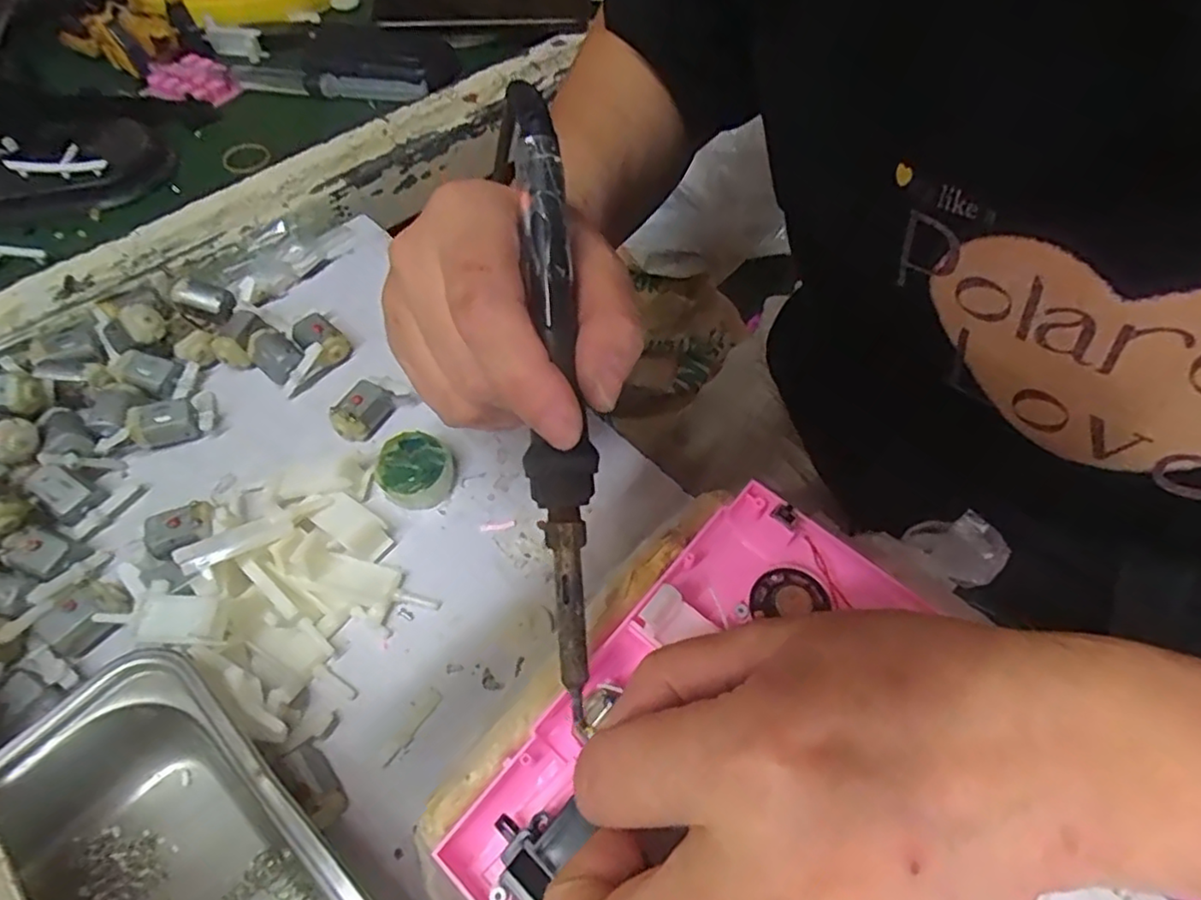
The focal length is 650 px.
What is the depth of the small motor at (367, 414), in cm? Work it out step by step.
Edge pixels: (338, 435), (385, 388)
Real size ≈ 3.2 cm
Apparent size = √((385 − 338)² + (435 − 388)²) = 66 px
Distance = focal length × real size / apparent size = 650 × 3.2 / 66 = 31.5 cm
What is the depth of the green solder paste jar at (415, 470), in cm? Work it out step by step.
Edge pixels: (373, 471), (456, 471)
Real size ≈ 3.8 cm
Apparent size = 456 − 373 = 83 px
Distance = focal length × real size / apparent size = 650 × 3.8 / 83 = 29.8 cm
